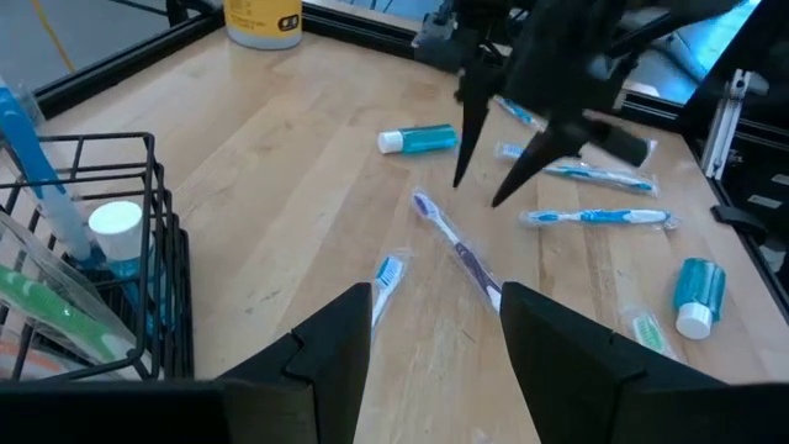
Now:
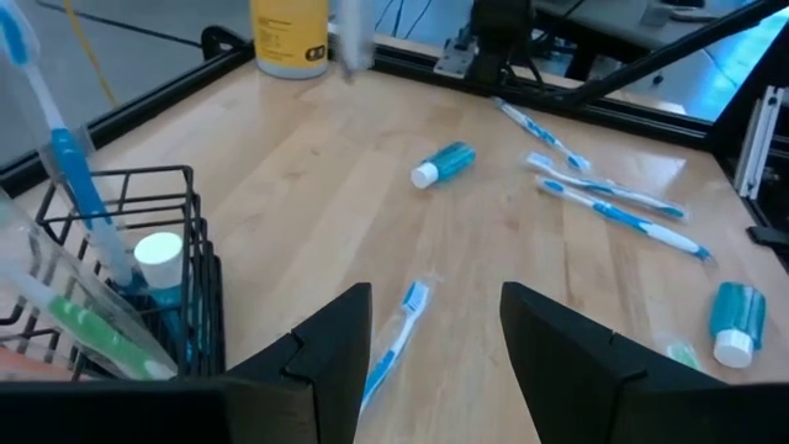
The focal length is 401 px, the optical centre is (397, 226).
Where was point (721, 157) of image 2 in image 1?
[691, 138]
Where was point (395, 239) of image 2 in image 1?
[369, 215]
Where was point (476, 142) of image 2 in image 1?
[452, 119]
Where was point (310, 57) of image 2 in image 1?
[282, 27]
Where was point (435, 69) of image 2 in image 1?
[413, 44]
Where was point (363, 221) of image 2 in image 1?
[337, 196]
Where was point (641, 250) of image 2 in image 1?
[612, 228]
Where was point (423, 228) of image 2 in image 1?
[398, 204]
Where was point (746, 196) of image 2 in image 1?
[711, 177]
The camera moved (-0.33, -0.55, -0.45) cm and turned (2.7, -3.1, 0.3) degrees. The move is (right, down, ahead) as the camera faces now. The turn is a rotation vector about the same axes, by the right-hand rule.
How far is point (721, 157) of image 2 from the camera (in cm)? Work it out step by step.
Same point in image 1: (691, 138)
Lens distortion: small
Corrected for the turn = (691, 138) rotated by (-2.7, 3.1, -0.3) degrees = (722, 153)
Disparity in y = 153 − 157 = -4 px, too small to triangulate
Estimated depth ≈ 58.2 cm
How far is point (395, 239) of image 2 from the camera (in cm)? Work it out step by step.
Same point in image 1: (369, 215)
Lens distortion: small
Corrected for the turn = (369, 215) rotated by (-2.7, 3.1, -0.3) degrees = (391, 234)
Disparity in y = 234 − 239 = -5 px, too small to triangulate
Estimated depth ≈ 37.3 cm
